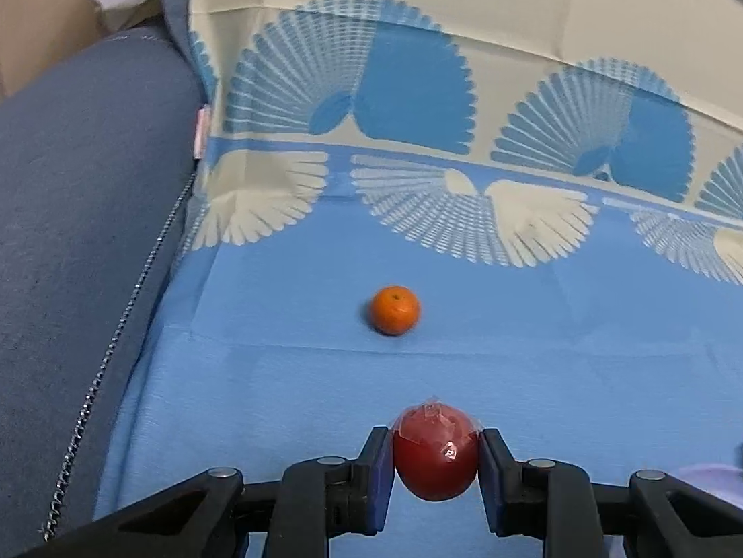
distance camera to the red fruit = 14 cm.
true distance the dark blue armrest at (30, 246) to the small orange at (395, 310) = 26 cm.
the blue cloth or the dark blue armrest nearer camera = The dark blue armrest.
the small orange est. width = 4 cm.
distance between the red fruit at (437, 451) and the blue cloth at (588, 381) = 28 cm.
